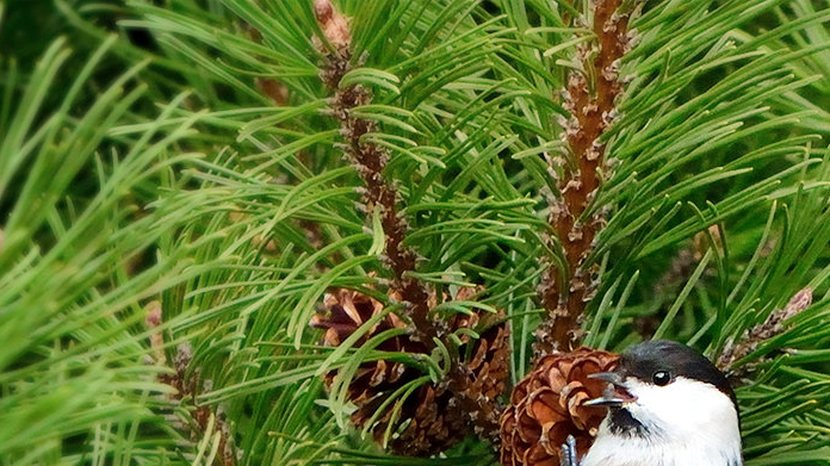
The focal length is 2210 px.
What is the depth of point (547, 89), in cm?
48.2
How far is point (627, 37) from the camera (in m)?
0.475
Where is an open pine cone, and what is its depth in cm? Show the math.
Location: (427, 401)
Edge pixels: (310, 323), (494, 416)
Size in the image = sqrt((494 - 310)^2 + (416 - 323)^2) = 206 px
Actual size: about 4.6 cm
Depth = focal length * actual size / size in the image = 2210 * 4.6 / 206 = 49.3 cm
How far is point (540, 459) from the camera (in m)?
0.487
